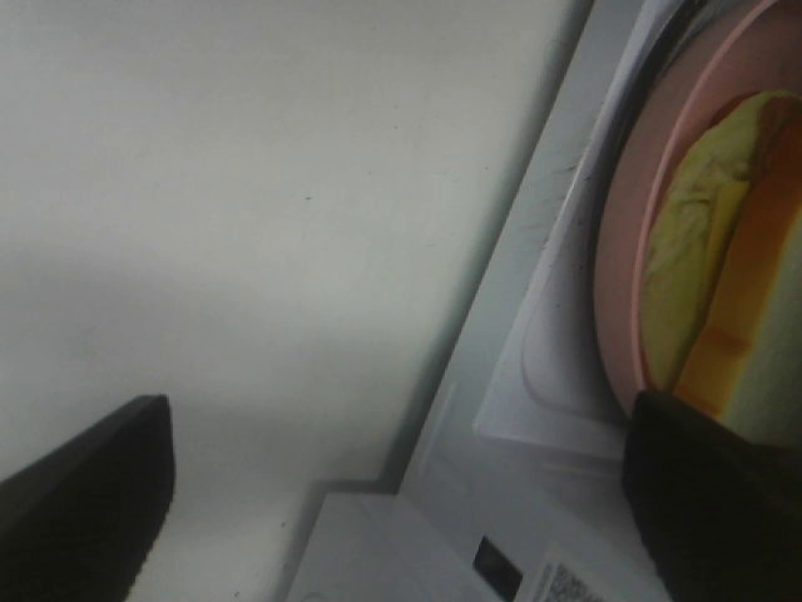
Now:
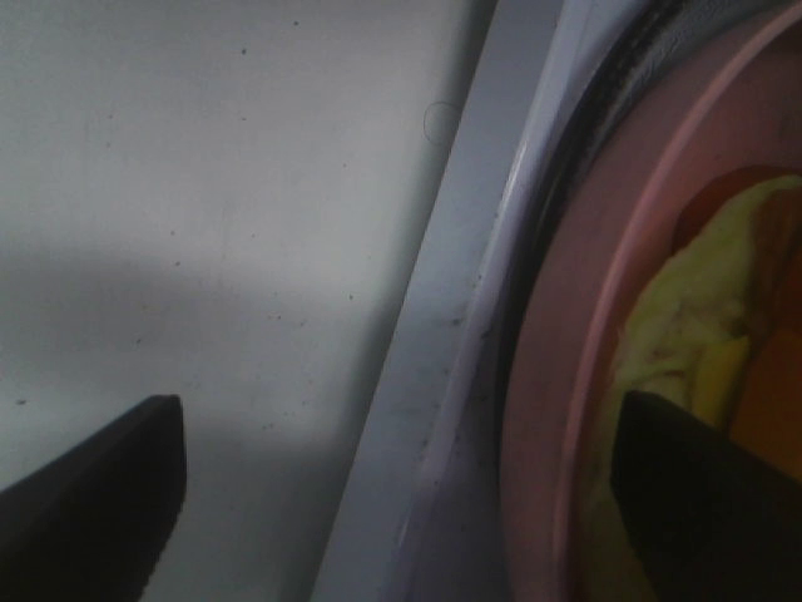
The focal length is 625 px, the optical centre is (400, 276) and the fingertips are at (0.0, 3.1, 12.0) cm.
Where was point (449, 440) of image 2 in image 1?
[560, 241]
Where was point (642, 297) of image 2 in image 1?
[689, 152]
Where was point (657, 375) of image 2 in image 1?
[693, 201]
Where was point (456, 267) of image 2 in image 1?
[572, 137]
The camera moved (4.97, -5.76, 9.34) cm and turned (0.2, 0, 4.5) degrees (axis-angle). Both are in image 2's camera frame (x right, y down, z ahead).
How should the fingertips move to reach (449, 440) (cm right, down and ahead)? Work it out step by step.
Same point in image 1: (560, 241)
Lens distortion: small
Without the rotation = (560, 241) rotated by (-0.2, 0, -4.5) degrees = (557, 231)
Shift in y = 231 - 440 = -209 px
Pixels from centre = 231 - 276 = -45 px
Depth = (focal length × move down - pixels from centre × move ahead) / shift = (625 × (-5.76) - (-45) × 9.34) / (-209) = (-3600 - (-420.3)) / (-209) = -3179.7 / (-209) = 15.2 cm
Right of the camera = (x - centre x) × depth / focal length = (449 - 400) × 15.2 / 625 = 1.2 cm
Down from the camera = (y - centre y) × depth / focal length = (440 - 276) × 15.2 / 625 = 4.0 cm
Offset = (right, down, depth) - fingertips = (1.2, 4.0, 15.2) - (0.0, 3.1, 12.0) = (1.2, 0.9, 3.2) cm
Would the fingertips close on that exact spot? no
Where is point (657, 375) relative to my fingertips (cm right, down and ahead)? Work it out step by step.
Same point in image 1: (693, 201)
Lens distortion: small
Without the rotation = (693, 201) rotated by (-0.2, 0, -4.5) degrees = (686, 180)
Shift in y = 180 - 375 = -195 px
Pixels from centre = 180 - 276 = -96 px
Depth = (focal length × move down - pixels from centre × move ahead) / shift = (625 × (-5.76) - (-96) × 9.34) / (-195) = (-3600 - (-896.64)) / (-195) = -2703.36 / (-195) = 13.9 cm
Right of the camera = (x - centre x) × depth / focal length = (657 - 400) × 13.9 / 625 = 5.7 cm
Down from the camera = (y - centre y) × depth / focal length = (375 - 276) × 13.9 / 625 = 2.2 cm
Offset = (right, down, depth) - fingertips = (5.7, 2.2, 13.9) - (0.0, 3.1, 12.0) = (5.7, -0.9, 1.9) cm
Would the fingertips close on that exact spot? no
